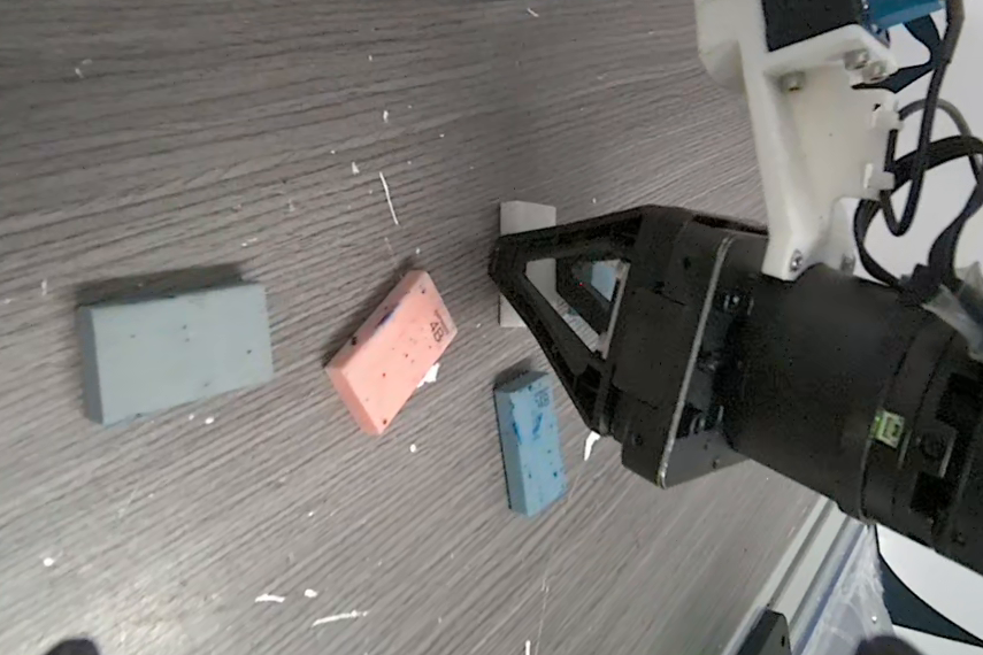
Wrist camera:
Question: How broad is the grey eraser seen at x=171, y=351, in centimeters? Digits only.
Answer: 2.5

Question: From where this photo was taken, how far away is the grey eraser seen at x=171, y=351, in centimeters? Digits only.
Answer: 18.3

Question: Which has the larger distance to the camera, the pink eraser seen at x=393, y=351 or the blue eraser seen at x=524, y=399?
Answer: blue eraser

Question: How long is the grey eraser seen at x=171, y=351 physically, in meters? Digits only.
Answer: 0.045

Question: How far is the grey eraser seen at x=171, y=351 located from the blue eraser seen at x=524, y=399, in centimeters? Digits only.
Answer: 14.2

